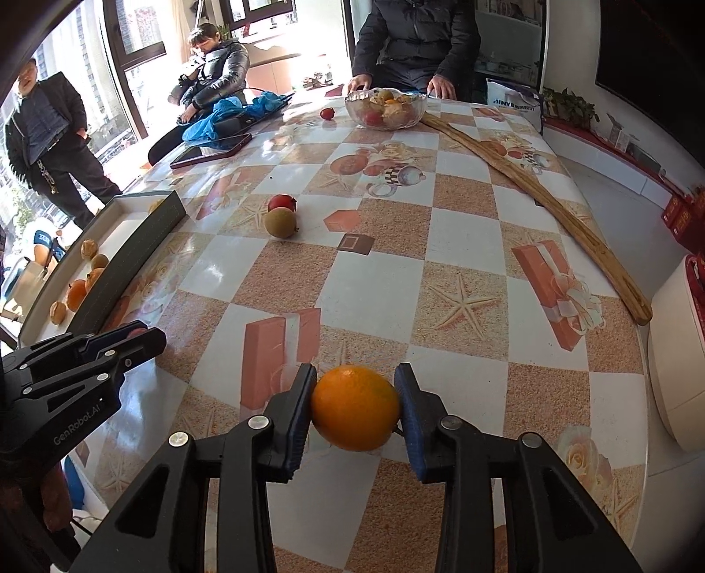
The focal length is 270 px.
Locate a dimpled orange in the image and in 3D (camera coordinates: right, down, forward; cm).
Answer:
(354,407), at (0.0, 3.7, 8.9)

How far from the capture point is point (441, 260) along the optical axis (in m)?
0.186

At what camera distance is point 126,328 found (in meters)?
0.140

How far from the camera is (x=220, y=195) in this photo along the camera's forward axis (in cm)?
27.1

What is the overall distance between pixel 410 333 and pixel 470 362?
0.130 feet

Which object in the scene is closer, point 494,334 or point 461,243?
point 494,334

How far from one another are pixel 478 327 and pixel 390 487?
10.5 centimetres

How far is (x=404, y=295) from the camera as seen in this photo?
17.2 centimetres

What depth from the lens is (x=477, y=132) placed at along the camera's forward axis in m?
0.326

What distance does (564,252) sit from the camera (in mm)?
180

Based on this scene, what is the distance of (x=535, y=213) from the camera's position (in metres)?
0.210

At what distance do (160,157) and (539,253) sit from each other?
66.77 inches

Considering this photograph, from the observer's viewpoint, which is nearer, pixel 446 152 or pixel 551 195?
pixel 551 195

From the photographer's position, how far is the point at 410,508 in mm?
101

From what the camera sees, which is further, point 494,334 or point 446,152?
point 446,152

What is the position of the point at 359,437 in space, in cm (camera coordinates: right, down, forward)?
(0.2, 4.8, 8.8)

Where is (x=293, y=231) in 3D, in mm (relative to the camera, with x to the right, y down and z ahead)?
(-49, -56, 208)

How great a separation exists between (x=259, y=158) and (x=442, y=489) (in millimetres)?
397
